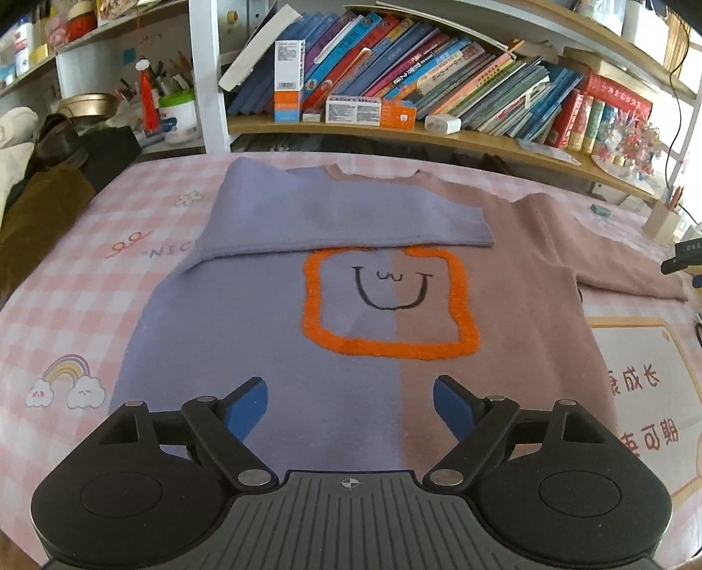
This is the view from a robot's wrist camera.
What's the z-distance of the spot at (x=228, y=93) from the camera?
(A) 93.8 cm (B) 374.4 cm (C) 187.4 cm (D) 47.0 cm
(D) 47.0 cm
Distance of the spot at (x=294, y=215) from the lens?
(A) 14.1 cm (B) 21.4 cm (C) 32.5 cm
(C) 32.5 cm
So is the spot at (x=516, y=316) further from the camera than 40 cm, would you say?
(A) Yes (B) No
(B) No
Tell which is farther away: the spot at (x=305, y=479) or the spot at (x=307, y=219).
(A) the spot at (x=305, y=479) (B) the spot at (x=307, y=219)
(B) the spot at (x=307, y=219)
